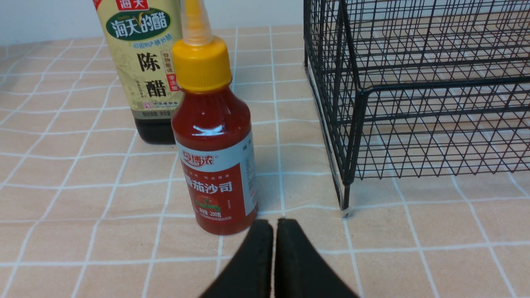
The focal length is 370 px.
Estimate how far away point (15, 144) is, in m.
0.375
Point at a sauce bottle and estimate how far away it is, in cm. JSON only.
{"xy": [210, 121], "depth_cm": 21.8}
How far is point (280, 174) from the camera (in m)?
0.328
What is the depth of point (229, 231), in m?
0.280
